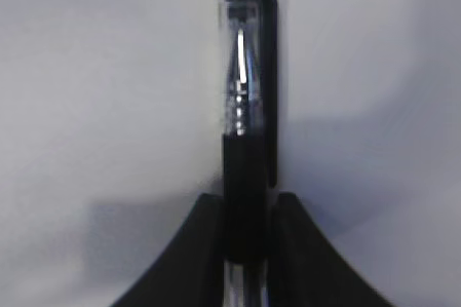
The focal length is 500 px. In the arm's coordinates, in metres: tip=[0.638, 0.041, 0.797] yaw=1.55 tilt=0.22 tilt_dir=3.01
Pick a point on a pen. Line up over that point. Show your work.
Pen: pixel (248, 124)
Going straight down, the gripper lands at: (243, 209)
Gap right in the picture ≈ 0.001 m
Gap up in the picture ≈ 0.023 m
Picture right, in the arm's axes = (cos(yaw), sin(yaw)) = (cos(1.55), sin(1.55)) = (0.021, 1.000)
Picture up, in the arm's axes = (-sin(yaw), cos(yaw)) = (-1.000, 0.021)
Move = gap right × picture right + gap up × picture up = 0.001 × (0.021, 1.000) + 0.023 × (-1.000, 0.021) = (-0.023, 0.001) m
Goal = tip + move = (0.638, 0.041) + (-0.023, 0.001) = (0.615, 0.042) m
Length of the move = √((-0.023)² + 0.001²) = 0.023 m
Lined up before the move (within 0.02 m)? 0.023 ≥ 0.02, so no
